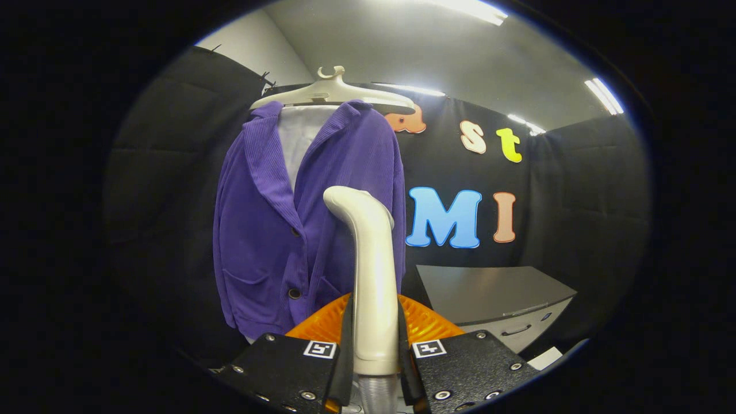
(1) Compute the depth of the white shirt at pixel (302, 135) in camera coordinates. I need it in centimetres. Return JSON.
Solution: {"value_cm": 29.5}
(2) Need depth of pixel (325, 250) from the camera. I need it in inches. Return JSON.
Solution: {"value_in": 10.8}
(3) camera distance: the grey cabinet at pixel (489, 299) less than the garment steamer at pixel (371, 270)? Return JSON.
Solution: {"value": false}
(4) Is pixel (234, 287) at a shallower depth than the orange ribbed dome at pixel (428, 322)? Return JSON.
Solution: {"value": false}
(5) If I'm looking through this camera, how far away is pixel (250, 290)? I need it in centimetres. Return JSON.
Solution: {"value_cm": 27.1}
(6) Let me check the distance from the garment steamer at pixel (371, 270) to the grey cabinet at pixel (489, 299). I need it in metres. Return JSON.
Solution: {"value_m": 0.408}
